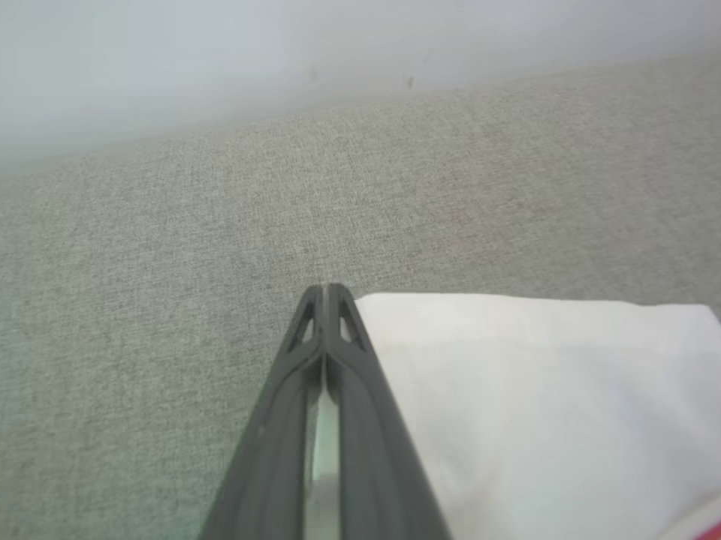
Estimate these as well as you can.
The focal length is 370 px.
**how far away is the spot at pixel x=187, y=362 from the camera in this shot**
4.3 inches

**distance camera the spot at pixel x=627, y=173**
6.4 inches

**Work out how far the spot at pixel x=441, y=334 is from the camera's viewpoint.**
4.8 inches

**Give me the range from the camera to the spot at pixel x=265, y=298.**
4.8 inches

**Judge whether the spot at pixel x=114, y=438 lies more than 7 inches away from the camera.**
Nope

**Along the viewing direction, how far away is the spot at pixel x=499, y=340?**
4.7 inches

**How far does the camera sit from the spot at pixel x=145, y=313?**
4.6 inches

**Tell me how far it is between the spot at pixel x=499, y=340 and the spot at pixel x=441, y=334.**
0.7 inches

